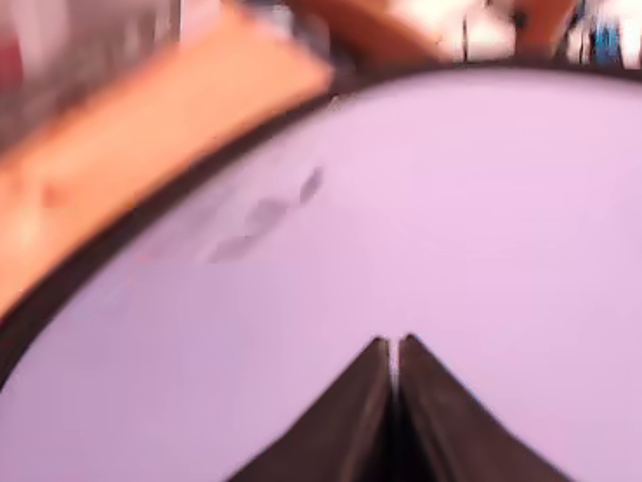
1. From the camera, how far is the surface at (143, 240)? Answer in m. Tell me briefly.
The distance between the lens and the surface at (143, 240) is 0.231 metres.
2. From the camera, how far is the surface at (301, 120)? Answer in m. Tell me briefly.
The distance between the lens and the surface at (301, 120) is 0.265 metres.
3. From the camera, how far is the surface at (354, 415)? Answer in m. Tell me briefly.
The distance between the lens and the surface at (354, 415) is 0.103 metres.
4. From the camera, how far is the surface at (280, 127)? Answer in m. Tell me briefly.
The distance between the lens and the surface at (280, 127) is 0.261 metres.
5. From the camera, how far is the surface at (368, 408)? Answer in m. Tell me briefly.
The distance between the lens and the surface at (368, 408) is 0.105 metres.
